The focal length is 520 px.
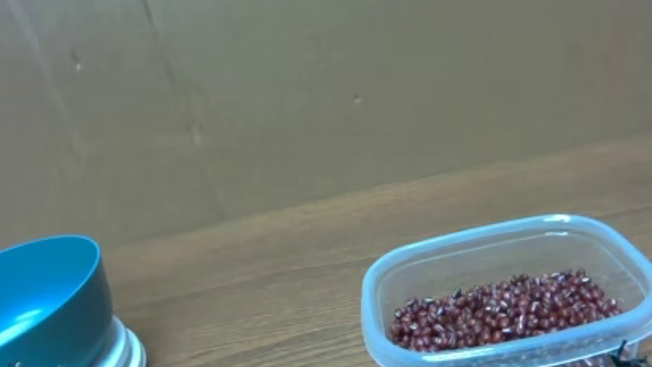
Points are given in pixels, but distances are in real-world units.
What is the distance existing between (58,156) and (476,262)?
51.3 cm

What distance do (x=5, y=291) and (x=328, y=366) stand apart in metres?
0.279

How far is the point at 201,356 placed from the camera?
16.17 inches

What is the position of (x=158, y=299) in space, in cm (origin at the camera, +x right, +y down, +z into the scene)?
(-16.7, 11.6, 51.3)

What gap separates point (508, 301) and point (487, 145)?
325 millimetres

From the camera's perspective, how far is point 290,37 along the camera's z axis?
565 mm

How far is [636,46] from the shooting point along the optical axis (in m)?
0.559

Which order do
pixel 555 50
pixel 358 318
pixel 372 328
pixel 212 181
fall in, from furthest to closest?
pixel 212 181
pixel 555 50
pixel 358 318
pixel 372 328

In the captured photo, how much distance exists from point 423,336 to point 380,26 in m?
0.359

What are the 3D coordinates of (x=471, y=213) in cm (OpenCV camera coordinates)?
(14.7, 3.1, 51.7)

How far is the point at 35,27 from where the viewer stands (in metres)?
0.567

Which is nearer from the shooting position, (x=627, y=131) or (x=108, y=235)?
(x=627, y=131)

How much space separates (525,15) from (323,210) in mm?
306

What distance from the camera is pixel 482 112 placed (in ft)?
1.942

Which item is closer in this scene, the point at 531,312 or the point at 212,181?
the point at 531,312

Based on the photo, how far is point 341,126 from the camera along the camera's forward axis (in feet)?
1.977

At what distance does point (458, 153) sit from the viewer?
61.3 centimetres

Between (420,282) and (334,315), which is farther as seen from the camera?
(334,315)

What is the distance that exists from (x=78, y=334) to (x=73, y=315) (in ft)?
0.053

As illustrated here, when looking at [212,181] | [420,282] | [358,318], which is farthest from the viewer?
[212,181]

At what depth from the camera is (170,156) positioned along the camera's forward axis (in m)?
0.622

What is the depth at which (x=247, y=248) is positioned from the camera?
1.865 ft

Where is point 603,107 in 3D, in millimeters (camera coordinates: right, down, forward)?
(318, -87, 586)
